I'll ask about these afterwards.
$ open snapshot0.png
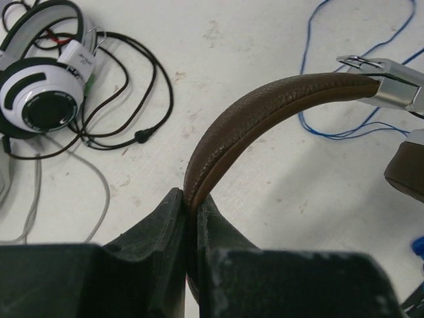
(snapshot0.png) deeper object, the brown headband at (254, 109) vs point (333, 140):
point (333, 140)
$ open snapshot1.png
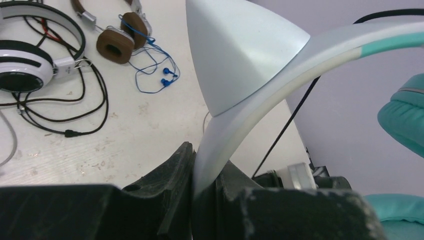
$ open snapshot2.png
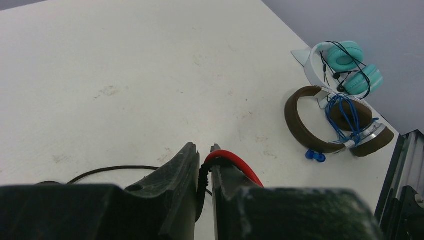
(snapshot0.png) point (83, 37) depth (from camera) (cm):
36.3
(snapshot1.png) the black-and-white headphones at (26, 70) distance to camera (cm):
34.4
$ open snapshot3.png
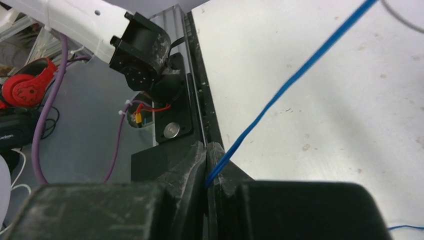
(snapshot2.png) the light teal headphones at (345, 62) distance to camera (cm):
57.2
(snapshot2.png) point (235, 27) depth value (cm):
52.7
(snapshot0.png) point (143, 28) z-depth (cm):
40.2
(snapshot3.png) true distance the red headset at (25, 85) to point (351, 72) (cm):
70.7
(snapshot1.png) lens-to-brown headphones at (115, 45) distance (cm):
46.1
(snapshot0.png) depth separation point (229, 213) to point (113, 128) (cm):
5.6
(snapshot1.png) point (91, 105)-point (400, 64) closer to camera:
point (91, 105)
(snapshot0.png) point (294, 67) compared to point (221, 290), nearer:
point (221, 290)
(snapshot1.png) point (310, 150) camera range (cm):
84.2
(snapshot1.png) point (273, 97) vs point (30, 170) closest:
point (273, 97)
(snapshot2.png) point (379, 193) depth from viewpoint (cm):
45.4
